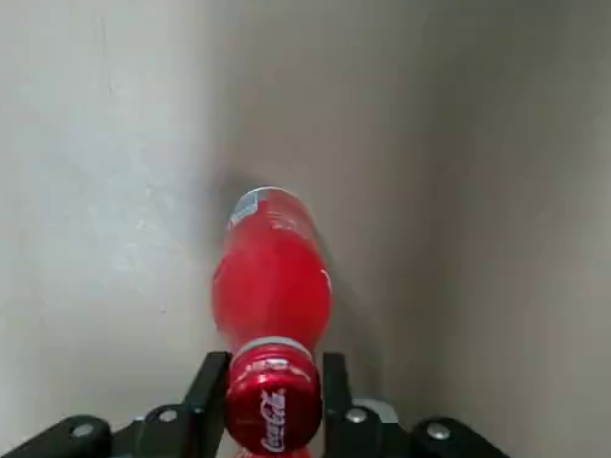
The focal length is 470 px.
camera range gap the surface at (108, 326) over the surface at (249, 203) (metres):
0.044
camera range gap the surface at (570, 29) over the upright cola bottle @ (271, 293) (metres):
0.100
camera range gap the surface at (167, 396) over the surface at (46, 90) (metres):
0.067
